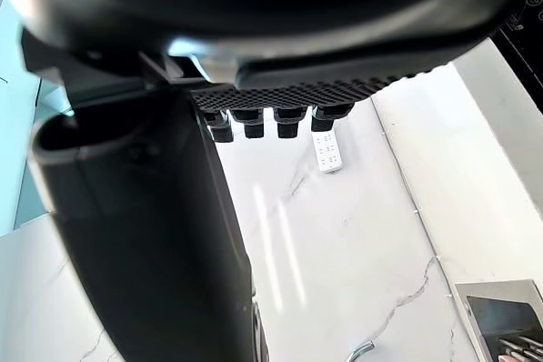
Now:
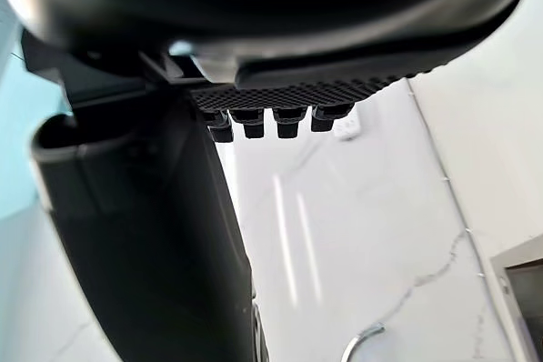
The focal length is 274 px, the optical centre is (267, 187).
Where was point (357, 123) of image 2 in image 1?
[339, 158]
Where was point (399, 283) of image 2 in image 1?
[383, 304]
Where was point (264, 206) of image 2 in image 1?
[258, 235]
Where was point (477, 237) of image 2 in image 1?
[444, 263]
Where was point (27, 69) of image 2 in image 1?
on the gripper
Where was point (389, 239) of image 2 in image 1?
[372, 265]
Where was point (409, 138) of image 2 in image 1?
[385, 174]
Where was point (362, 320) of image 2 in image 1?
[353, 340]
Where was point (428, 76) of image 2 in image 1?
[398, 125]
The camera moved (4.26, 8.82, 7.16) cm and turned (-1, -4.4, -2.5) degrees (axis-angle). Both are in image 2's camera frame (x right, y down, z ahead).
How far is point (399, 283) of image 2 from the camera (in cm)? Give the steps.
In image 1: (383, 304)
Lens distortion: small
Corrected for the turn = (383, 304) rotated by (1, 4.4, 2.5) degrees = (402, 308)
Parallax in y = 308 − 283 = 25 px
Pixels from centre = 308 − 187 = 121 px
Depth = (focal length × move down − pixels from centre × move ahead) / parallax = (274 × 8.82 − 121 × 7.16) / 25 = (2416.68 − 866.36) / 25 = 1550.32 / 25 = 62.0 cm
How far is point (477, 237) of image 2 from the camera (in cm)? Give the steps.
In image 1: (444, 263)
Lens distortion: small
Corrected for the turn = (444, 263) rotated by (1, 4.4, 2.5) degrees = (471, 270)
Parallax in y = 270 − 237 = 33 px
Pixels from centre = 270 − 187 = 83 px
Depth = (focal length × move down − pixels from centre × move ahead) / parallax = (274 × 8.82 − 83 × 7.16) / 33 = (2416.68 − 594.28) / 33 = 1822.4 / 33 = 55.2 cm
